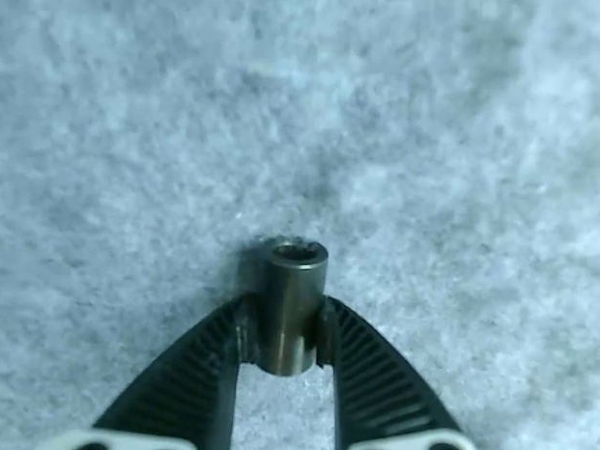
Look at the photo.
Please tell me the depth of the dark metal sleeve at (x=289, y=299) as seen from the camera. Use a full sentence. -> From the lens, the dark metal sleeve at (x=289, y=299) is about 4.3 inches away.
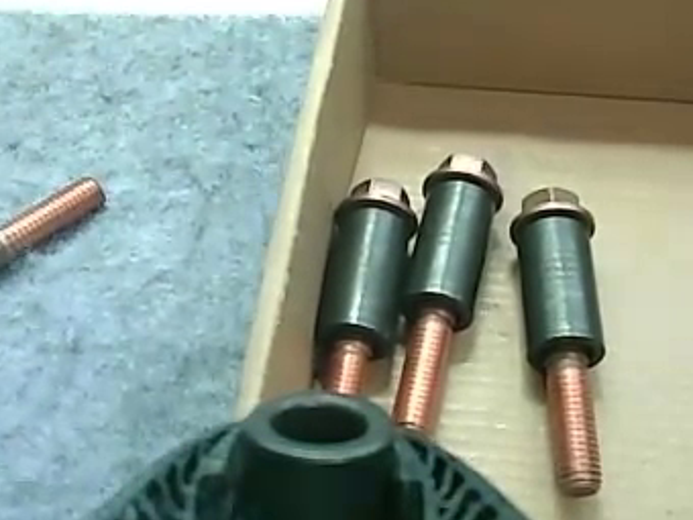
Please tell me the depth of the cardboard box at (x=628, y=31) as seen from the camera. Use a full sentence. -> From the lens, the cardboard box at (x=628, y=31) is about 9.8 inches away.
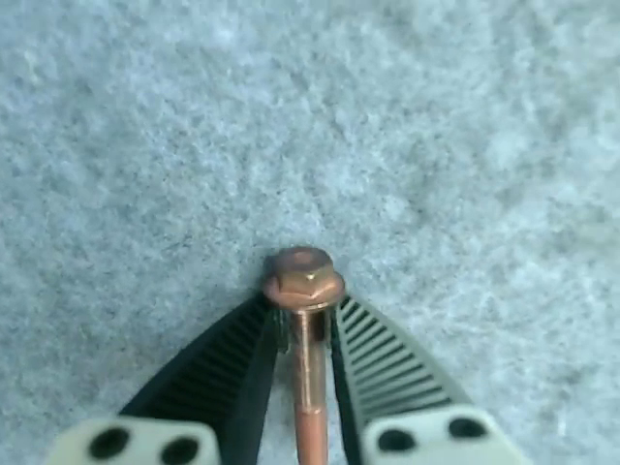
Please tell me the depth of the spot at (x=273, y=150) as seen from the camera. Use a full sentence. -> From the lens, the spot at (x=273, y=150) is about 4.1 inches away.
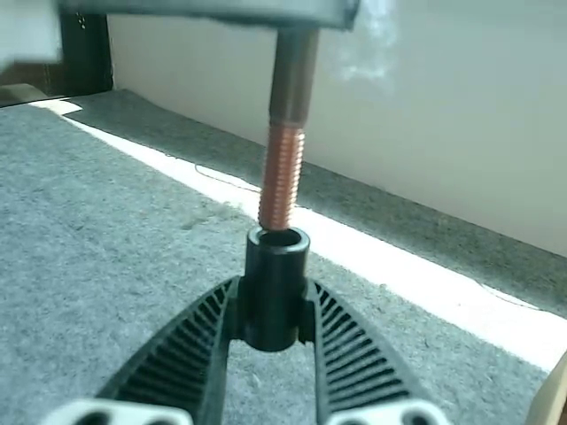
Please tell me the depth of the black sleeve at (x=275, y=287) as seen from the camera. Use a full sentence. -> From the lens, the black sleeve at (x=275, y=287) is about 4.3 inches away.
